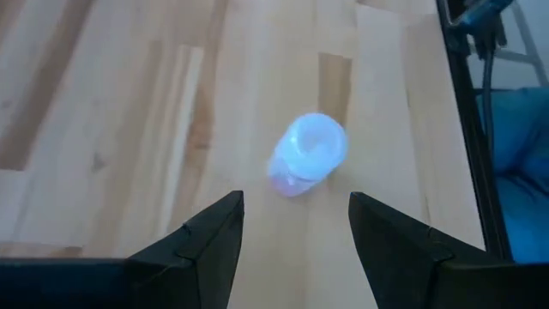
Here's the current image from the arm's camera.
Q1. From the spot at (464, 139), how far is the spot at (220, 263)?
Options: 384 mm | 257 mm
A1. 257 mm

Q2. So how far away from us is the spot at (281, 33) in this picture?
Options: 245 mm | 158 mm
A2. 245 mm

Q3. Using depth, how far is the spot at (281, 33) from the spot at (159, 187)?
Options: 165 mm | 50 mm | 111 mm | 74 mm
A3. 165 mm

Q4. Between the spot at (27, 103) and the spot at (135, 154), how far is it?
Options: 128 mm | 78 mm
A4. 78 mm

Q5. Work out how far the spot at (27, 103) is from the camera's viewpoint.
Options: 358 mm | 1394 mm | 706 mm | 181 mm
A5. 181 mm

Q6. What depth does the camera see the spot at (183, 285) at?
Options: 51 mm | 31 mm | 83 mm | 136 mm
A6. 51 mm

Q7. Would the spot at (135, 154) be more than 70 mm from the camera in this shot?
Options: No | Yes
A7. Yes

